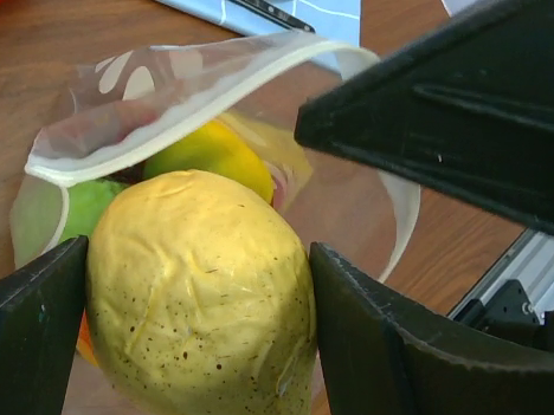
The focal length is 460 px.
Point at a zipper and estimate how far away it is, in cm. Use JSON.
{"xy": [179, 128], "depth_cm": 13.1}
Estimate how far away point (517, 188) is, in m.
0.117
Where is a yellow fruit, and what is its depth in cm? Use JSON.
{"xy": [193, 348], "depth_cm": 11.3}
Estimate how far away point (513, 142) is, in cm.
11.4
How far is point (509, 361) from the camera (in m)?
0.058
